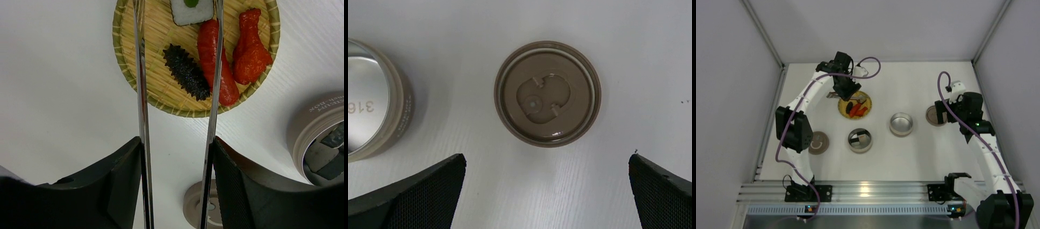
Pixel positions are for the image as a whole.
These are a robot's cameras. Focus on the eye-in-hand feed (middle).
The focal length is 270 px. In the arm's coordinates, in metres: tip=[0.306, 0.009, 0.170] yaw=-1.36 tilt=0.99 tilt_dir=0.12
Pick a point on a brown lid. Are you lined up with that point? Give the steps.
Brown lid: at (546, 93)
Spot straight below the gripper: (527, 156)
Error right in the picture ~ 0.019 m
Error up in the picture ~ 0.070 m
Picture right, in the arm's axes = (cos(yaw), sin(yaw)) = (cos(-1.36), sin(-1.36)) = (0.209, -0.978)
Picture up, in the arm's axes = (-sin(yaw), cos(yaw)) = (0.978, 0.209)
Move = error right * picture right + error up * picture up = 0.019 * (0.209, -0.978) + 0.070 * (0.978, 0.209) = (0.072, -0.004) m
Goal = tip + move = (0.306, 0.009) + (0.072, -0.004) = (0.378, 0.005) m
Length of the move = sqrt(0.072**2 + (-0.004)**2) = 0.072 m
Lined up (within 0.02 m)? 0.072 >= 0.02, so no
